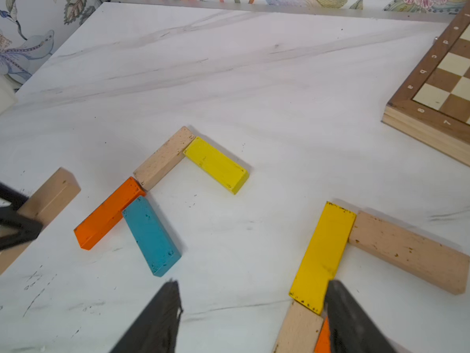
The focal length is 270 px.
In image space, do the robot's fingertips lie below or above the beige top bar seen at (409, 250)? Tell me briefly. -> The robot's fingertips appear below the beige top bar seen at (409, 250) in the image.
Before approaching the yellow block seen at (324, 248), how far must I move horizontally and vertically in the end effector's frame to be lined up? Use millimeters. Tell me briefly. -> It's 68 millimeters right and 100 millimeters down.
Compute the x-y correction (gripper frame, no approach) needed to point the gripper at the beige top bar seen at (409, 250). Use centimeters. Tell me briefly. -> It's 13.6 centimeters right and 8.9 centimeters down.
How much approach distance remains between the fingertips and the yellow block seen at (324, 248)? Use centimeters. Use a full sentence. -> The forward distance from the fingertips along the tool axis to the yellow block seen at (324, 248) is 11.9 centimeters.
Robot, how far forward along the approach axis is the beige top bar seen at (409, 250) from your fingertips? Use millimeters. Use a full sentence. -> The beige top bar seen at (409, 250) lies ahead of the gripper tips, along the gripper axis, by 106 millimeters.
